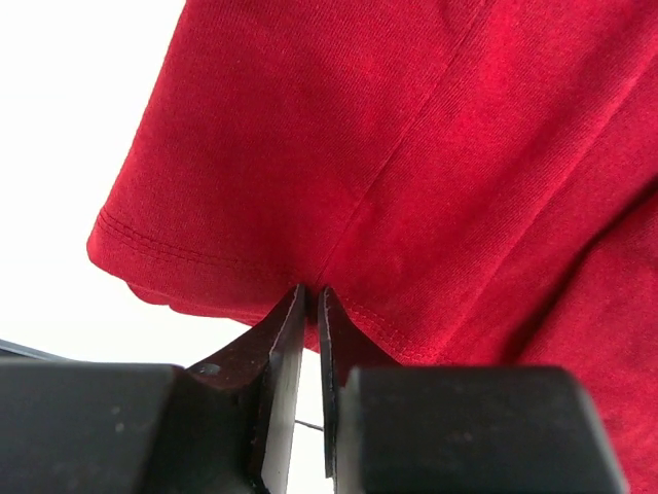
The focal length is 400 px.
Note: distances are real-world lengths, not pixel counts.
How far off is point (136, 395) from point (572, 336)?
0.15m

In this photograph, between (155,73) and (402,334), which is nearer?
(155,73)

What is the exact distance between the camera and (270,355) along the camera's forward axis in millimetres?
84

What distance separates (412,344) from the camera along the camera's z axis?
0.15m

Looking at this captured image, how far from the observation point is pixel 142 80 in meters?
0.12

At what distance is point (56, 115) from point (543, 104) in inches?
5.69

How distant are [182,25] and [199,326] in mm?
118

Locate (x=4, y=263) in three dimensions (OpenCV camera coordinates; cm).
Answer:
(-13.6, 0.4, 16.7)

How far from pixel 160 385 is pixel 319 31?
0.09 meters

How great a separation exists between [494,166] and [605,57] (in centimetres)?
3.6

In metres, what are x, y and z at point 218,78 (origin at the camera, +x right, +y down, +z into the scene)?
(-0.030, -0.047, 0.107)

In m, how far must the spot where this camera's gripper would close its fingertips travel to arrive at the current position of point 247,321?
0.03

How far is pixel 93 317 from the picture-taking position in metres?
0.18

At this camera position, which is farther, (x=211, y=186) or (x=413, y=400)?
(x=211, y=186)

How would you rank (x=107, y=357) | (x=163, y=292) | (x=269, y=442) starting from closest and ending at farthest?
(x=269, y=442) < (x=163, y=292) < (x=107, y=357)

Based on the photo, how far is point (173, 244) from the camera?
132 mm

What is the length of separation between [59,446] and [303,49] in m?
0.10

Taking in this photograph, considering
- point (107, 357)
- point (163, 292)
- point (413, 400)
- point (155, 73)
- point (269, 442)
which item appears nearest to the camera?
point (413, 400)

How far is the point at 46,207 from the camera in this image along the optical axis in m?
0.15

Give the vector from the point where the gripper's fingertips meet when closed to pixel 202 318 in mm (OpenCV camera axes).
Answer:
(-48, 11, 22)

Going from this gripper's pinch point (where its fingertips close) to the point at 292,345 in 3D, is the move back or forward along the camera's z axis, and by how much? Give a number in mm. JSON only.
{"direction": "back", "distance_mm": 32}

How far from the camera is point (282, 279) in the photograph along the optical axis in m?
0.14

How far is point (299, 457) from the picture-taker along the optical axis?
0.23 m

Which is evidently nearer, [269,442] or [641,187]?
[269,442]

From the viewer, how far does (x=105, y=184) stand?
5.41 inches

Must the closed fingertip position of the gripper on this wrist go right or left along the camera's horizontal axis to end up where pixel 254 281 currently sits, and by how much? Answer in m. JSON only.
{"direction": "left", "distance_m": 0.020}

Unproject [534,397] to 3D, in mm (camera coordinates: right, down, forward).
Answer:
(16, 11, 31)
